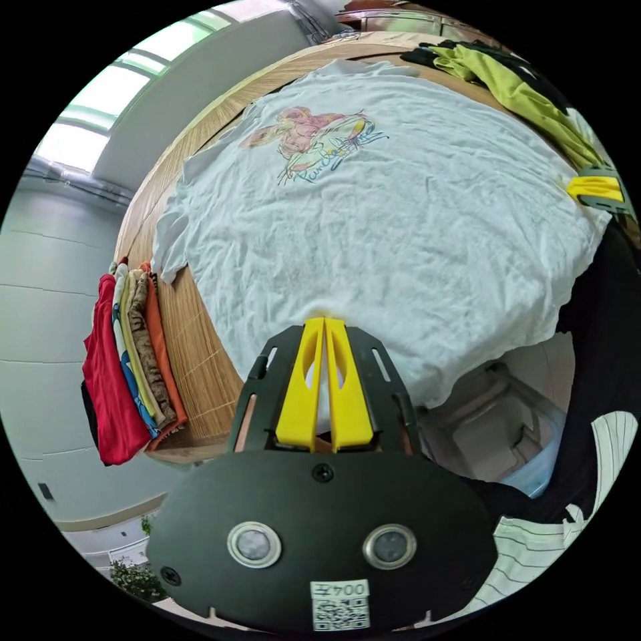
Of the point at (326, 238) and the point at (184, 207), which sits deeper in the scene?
the point at (184, 207)

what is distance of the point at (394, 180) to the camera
18.1cm

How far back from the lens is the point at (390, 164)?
18.3cm

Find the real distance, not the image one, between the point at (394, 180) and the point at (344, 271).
13.7cm

